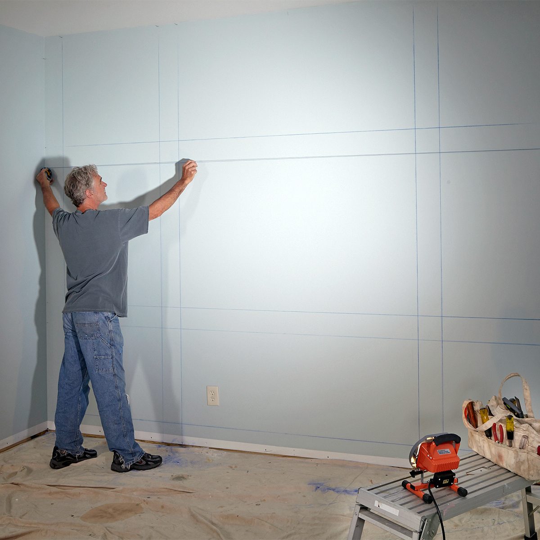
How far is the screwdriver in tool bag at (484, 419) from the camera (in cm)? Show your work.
Opposite edges: (483, 406), (487, 438)
True size ≈ 13.3 cm
Size in pixels = √((487 - 483)² + (438 - 406)²) = 32 px
Focal length ≈ 540 px
Depth = focal length · true size / size in pixels = 540 · 13.3 / 32 = 224.4 cm
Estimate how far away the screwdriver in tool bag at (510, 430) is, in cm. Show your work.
Opposite edges: (509, 414), (509, 446)
True size ≈ 12.4 cm
Size in pixels = 446 - 414 = 32 px
Depth = focal length · true size / size in pixels = 540 · 12.4 / 32 = 209.2 cm
